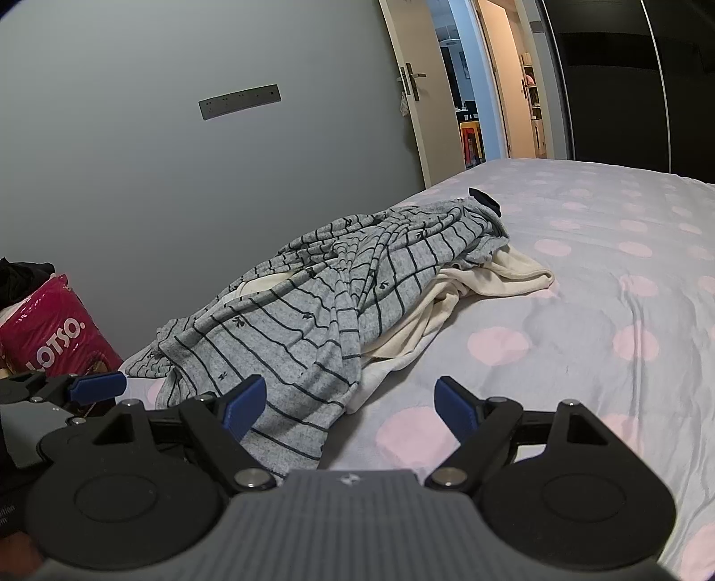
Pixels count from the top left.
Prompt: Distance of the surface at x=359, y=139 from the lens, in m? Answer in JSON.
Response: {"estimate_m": 1.82}

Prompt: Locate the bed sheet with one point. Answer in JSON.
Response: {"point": [581, 313]}

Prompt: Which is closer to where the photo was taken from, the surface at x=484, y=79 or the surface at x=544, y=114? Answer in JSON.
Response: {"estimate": "surface at x=544, y=114"}

